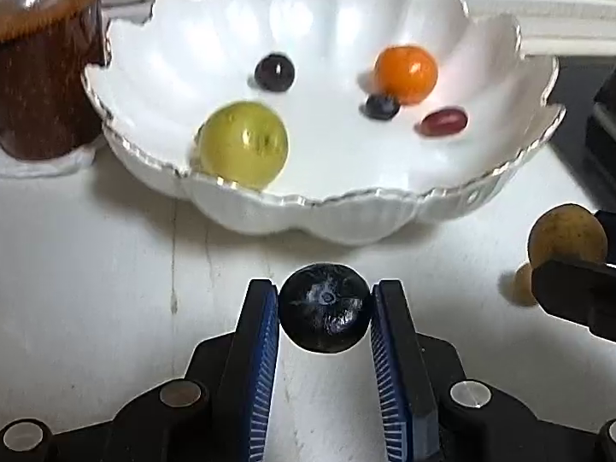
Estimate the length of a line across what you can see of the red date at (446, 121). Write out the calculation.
Physical span ≈ 3.6 cm
Endpoints: (416, 127), (469, 118)
Apparent span = √((469 − 416)² + (127 − 118)²) = 54 px
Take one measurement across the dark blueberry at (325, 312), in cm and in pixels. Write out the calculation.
Physical span ≈ 2.2 cm
Endpoints: (323, 353), (329, 263)
Apparent span = √((329 − 323)² + (353 − 263)²) = 90 px
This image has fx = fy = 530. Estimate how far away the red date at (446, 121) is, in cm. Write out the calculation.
Distance = focal length × physical span ÷ apparent span = 530 × 3.6 ÷ 54 = 35.3 cm
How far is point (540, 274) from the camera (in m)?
0.14
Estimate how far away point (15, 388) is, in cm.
19.6
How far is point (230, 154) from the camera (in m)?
0.27
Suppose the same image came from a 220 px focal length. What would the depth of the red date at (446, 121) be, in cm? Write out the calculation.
Distance = focal length × physical span ÷ apparent span = 220 × 3.6 ÷ 54 = 14.7 cm
